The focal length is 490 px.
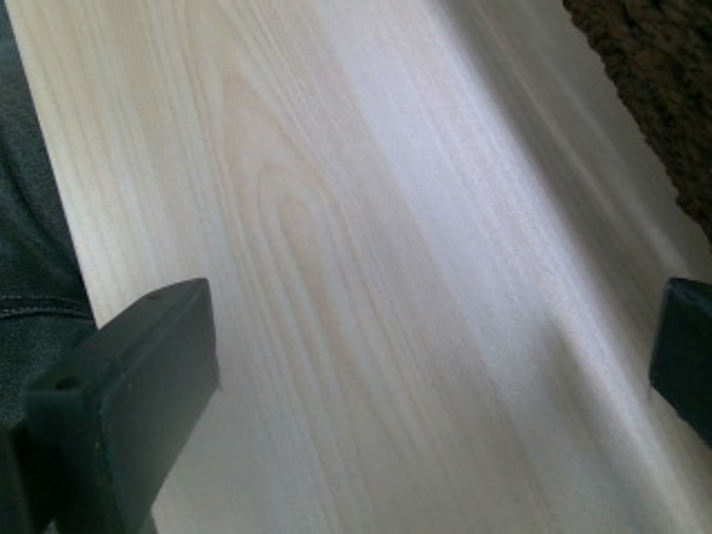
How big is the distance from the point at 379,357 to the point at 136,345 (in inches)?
3.25

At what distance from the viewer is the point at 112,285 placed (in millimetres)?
165

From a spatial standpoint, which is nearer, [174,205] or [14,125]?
[174,205]

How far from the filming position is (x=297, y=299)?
0.498 feet

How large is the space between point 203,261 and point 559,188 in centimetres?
11.4

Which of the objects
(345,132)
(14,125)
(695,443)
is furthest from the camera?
(14,125)

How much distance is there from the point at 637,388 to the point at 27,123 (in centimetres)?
31.2

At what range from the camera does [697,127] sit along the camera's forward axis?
115mm

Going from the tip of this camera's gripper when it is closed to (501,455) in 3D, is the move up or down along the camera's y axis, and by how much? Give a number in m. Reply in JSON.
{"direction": "down", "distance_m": 0.046}

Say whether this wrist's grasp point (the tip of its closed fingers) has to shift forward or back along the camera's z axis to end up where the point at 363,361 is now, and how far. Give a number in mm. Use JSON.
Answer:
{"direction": "forward", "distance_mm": 33}

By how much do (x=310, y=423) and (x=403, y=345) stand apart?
36 millimetres

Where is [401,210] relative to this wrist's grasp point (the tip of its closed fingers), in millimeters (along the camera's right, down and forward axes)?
(-2, -24, 39)

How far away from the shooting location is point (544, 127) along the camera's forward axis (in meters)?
0.146

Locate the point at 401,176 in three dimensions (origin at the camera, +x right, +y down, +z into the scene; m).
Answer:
(0.015, -0.028, 0.152)

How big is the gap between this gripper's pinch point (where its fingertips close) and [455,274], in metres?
0.035

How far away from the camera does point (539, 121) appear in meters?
0.147

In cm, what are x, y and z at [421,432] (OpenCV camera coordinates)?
(1.9, 4.7, 13.7)

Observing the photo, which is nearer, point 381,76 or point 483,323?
point 483,323

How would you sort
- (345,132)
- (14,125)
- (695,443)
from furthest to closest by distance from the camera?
(14,125) → (345,132) → (695,443)

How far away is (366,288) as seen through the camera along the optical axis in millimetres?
148

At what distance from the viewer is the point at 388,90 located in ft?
0.522

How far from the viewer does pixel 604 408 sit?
5.03 inches

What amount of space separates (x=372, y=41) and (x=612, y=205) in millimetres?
95

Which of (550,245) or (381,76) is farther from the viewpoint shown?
(381,76)

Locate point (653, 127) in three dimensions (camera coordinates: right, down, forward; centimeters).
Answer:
(8.5, -4.0, 13.1)

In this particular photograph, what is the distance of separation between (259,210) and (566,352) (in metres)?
0.104

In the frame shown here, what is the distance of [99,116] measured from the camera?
17.9cm
